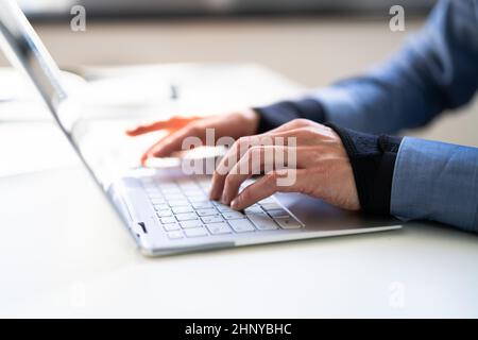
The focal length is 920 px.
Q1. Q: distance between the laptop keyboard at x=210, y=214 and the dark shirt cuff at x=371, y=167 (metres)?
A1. 0.117 m.

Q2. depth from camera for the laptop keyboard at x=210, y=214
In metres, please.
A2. 0.635 m.

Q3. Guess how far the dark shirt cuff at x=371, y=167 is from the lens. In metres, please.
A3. 0.640 m.

